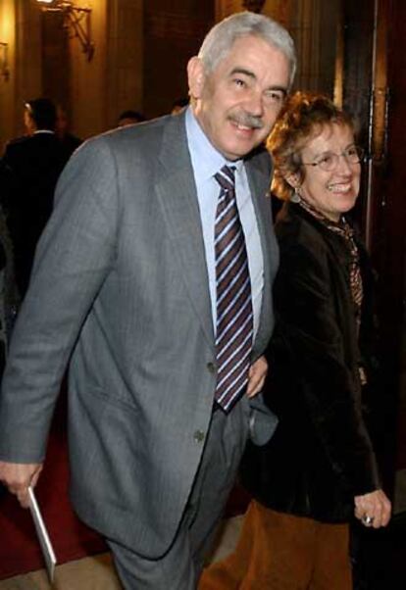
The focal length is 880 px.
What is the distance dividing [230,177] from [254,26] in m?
0.39

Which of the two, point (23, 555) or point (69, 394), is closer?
point (69, 394)

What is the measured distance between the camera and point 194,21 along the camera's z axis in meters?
11.9

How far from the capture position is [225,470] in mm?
2504

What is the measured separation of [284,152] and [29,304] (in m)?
1.03

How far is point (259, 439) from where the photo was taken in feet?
8.98

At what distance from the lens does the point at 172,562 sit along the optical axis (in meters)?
2.34

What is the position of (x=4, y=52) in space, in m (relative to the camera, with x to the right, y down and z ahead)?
(-3.17, -3.88, 14.03)

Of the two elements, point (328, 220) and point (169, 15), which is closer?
point (328, 220)

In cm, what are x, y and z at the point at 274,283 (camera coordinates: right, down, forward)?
(21, -3, 261)

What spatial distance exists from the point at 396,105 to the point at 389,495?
4.95 ft

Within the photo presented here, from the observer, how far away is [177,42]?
38.2 feet

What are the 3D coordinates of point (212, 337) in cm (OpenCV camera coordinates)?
(2, 11, 221)

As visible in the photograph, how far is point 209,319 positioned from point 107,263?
0.29m

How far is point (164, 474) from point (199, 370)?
0.28m

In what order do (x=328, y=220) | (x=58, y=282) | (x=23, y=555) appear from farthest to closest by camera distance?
(x=23, y=555)
(x=328, y=220)
(x=58, y=282)

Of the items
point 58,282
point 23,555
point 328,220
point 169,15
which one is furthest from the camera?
point 169,15

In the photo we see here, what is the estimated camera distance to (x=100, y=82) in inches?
438

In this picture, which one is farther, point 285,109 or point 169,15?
point 169,15

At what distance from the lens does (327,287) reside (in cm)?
258

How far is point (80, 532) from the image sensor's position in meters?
4.07

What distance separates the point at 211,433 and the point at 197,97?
0.90 metres

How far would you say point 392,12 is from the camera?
3.08 meters
